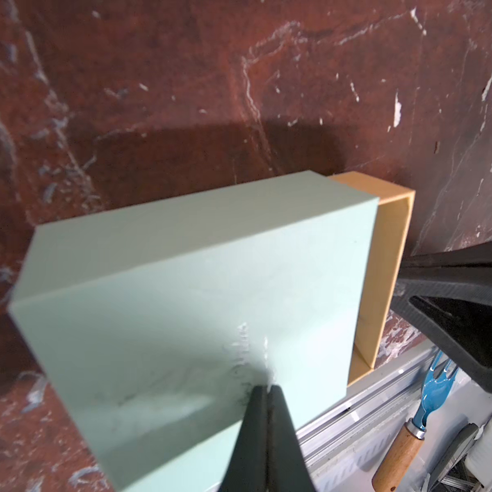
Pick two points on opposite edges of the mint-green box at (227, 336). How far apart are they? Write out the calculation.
True size ≈ 9.1 cm
Endpoints: (46, 373), (358, 311)
Apparent size = √((358 − 46)² + (373 − 311)²) = 318 px
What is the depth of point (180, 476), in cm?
8.9
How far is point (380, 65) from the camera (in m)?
0.110
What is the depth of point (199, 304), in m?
0.067
